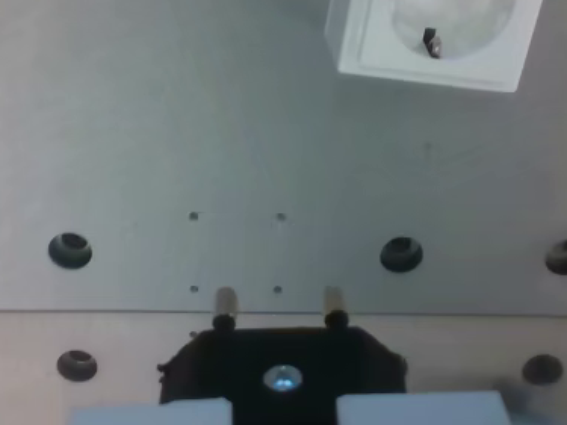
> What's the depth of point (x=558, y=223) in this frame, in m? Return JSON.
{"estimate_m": 0.385}
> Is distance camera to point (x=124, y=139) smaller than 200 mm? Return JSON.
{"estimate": false}
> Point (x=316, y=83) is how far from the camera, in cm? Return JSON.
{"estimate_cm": 35.1}
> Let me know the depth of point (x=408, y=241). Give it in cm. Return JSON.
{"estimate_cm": 38.7}
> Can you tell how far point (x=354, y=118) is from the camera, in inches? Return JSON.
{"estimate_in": 14.1}
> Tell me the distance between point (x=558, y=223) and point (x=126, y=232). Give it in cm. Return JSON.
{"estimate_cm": 17.9}
